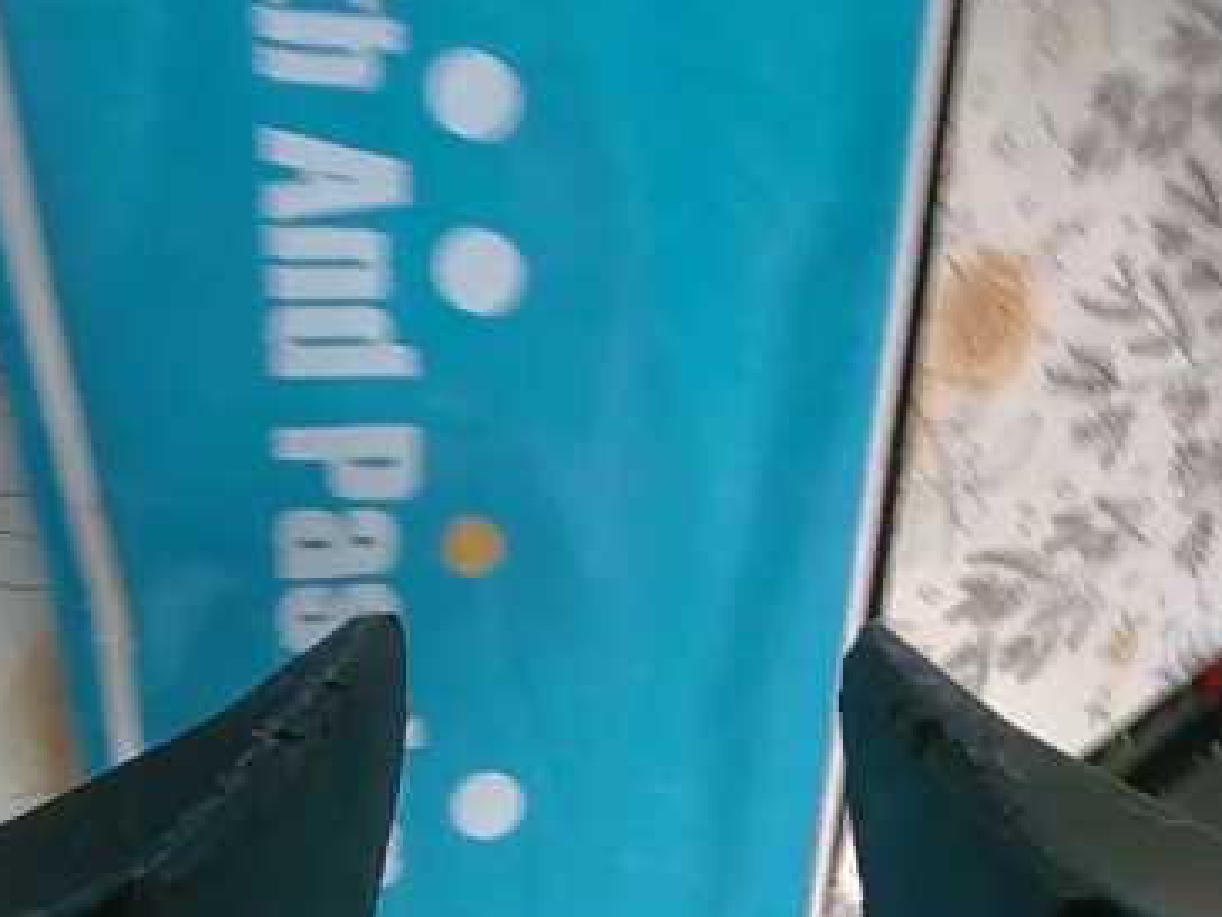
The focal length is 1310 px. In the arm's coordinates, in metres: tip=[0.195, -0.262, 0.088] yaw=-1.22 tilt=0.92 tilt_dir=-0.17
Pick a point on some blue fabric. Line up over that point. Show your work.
Blue fabric: at (451, 149)
Where the gripper would land: (455, 592)
Offset right in the image ≈ 0.000 m
Offset up in the image ≈ 0.061 m
Image right, in the arm's axes = (cos(yaw), sin(yaw)) = (cos(-1.22), sin(-1.22)) = (0.344, -0.939)
Image up, in the arm's axes = (-sin(yaw), cos(yaw)) = (0.939, 0.344)
Move = offset right × image right + offset up × image up = 0.000 × (0.344, -0.939) + 0.061 × (0.939, 0.344) = (0.057, 0.021) m
Target = tip + move = (0.195, -0.262) + (0.057, 0.021) = (0.252, -0.241) m
Distance to move = √(0.057² + 0.021²) = 0.061 m
Already lined up (within 0.02 m)? 0.061 ≥ 0.02, so no
